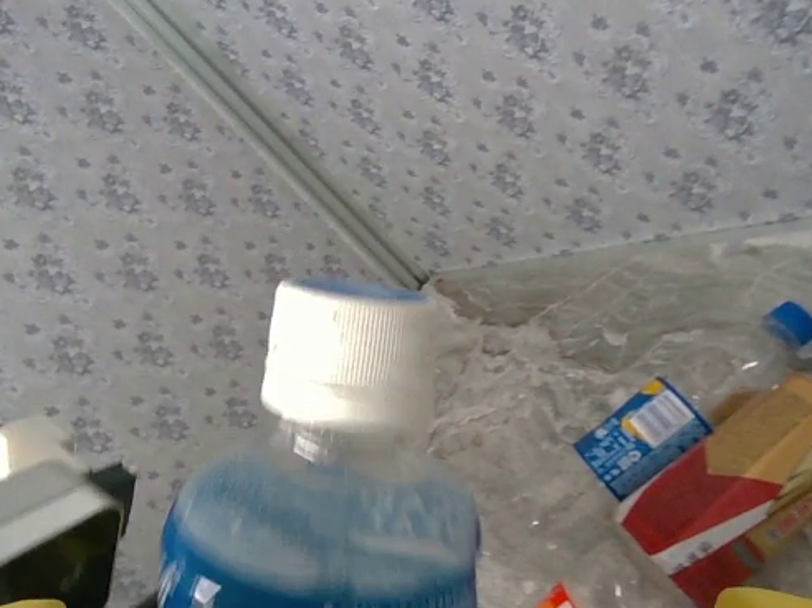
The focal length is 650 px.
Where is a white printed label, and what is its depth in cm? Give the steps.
Location: (660, 417)
Opposite edges: (639, 435), (682, 401)
Span in the image = √((682 - 639)² + (435 - 401)²) = 55 px
Physical span ≈ 3.5 cm
Distance from the camera = focal length · physical span / span in the image = 650 · 3.5 / 55 = 41.4 cm
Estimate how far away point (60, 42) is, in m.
0.664
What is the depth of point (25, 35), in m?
0.644
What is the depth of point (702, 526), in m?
0.353
